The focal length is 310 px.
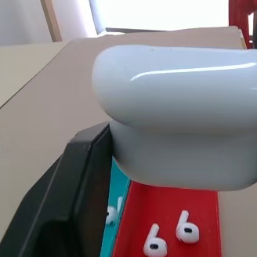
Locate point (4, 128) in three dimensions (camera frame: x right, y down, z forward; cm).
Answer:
(-17.5, -0.1, 45.5)

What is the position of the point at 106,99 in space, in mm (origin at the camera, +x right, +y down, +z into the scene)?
(-5, -7, 80)

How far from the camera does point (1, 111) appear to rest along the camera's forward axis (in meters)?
0.502

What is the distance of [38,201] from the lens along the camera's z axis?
68 mm

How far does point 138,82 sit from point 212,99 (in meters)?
0.018

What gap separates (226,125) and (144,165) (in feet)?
0.100

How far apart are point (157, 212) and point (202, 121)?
0.206 metres

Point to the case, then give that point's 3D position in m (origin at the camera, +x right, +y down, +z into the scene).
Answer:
(197, 119), at (0.018, -0.002, 0.078)

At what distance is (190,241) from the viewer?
23.3 centimetres

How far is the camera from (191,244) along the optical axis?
0.237 m

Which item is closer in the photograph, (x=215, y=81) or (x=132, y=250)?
(x=215, y=81)

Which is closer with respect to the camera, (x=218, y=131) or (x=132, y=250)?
(x=218, y=131)

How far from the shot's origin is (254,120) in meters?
0.074

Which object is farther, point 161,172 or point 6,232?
point 161,172

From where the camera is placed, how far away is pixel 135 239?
0.252m

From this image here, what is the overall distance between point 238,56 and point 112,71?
32mm

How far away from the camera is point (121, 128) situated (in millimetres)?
92

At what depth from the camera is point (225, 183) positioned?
3.69 inches
